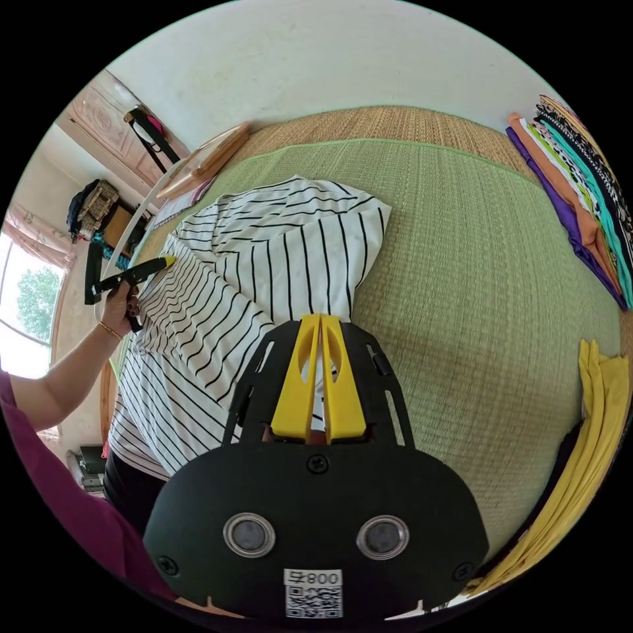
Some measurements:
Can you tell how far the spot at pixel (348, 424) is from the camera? About 61 millimetres.
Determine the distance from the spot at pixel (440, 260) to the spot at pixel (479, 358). It's about 118 millimetres.
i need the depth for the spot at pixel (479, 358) About 145 millimetres from the camera.
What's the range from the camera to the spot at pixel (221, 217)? Approximately 349 millimetres.
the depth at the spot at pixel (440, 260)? About 182 millimetres.
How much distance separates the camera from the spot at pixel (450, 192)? Maybe 195 millimetres.
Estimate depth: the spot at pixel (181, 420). Looks like 241 millimetres.
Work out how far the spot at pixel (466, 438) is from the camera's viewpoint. The camera is 127 millimetres from the spot at pixel (466, 438).
